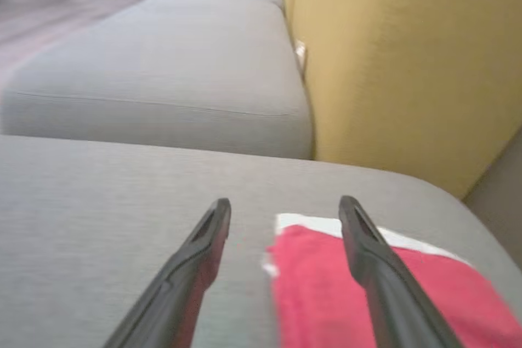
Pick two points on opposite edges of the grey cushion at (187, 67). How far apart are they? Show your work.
Physical span ≈ 51.5 cm
Edge pixels: (37, 55), (300, 77)
Span in pixels = sqrt((300 - 37)^2 + (77 - 55)^2) = 264 px
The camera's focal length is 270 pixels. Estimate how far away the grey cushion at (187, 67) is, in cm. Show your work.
Depth = focal length * physical span / span in pixels = 270 * 51.5 / 264 = 52.7 cm
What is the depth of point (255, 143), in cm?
48.9
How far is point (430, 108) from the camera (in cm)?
39.2
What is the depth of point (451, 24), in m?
0.320
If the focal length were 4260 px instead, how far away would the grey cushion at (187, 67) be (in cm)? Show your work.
Depth = focal length * physical span / span in pixels = 4260 * 51.5 / 264 = 831.0 cm
